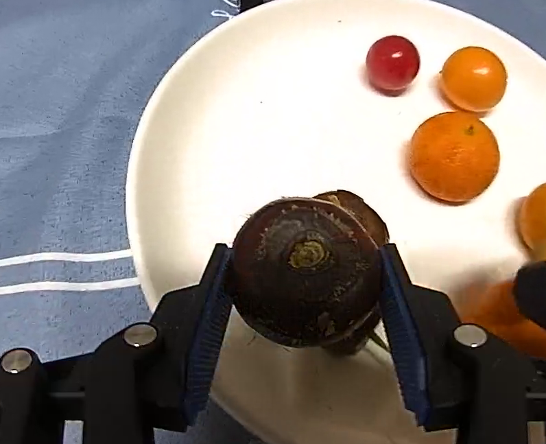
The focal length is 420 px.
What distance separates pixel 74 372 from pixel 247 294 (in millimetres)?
49

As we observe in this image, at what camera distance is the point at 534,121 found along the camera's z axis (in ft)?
0.699

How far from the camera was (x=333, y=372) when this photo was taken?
0.153 metres

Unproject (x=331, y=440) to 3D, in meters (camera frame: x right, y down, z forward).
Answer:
(0.018, 0.073, 0.125)

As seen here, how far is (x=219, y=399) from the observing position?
0.122 metres

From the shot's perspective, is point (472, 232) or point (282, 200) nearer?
point (282, 200)

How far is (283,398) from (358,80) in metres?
0.170

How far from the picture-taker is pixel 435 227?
0.187 m

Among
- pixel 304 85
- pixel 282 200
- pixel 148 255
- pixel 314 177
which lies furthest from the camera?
pixel 304 85

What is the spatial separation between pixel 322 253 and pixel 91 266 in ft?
0.369

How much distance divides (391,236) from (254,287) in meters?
0.095

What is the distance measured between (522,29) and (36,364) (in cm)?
36.9

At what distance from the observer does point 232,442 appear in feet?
0.479

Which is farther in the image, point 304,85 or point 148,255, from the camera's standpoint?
point 304,85

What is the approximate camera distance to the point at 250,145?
0.198 m

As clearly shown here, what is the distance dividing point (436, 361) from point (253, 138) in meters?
0.147

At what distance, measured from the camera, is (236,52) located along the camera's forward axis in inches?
7.88

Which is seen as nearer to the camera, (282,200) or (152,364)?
(152,364)

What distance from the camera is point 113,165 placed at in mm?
196

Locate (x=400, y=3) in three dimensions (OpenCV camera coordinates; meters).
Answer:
(0.077, -0.130, 0.222)

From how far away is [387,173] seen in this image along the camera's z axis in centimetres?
19.9

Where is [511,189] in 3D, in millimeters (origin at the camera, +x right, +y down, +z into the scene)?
(125, -14, 197)

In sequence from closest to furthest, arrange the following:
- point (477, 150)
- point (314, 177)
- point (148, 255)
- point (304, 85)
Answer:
point (148, 255) → point (477, 150) → point (314, 177) → point (304, 85)
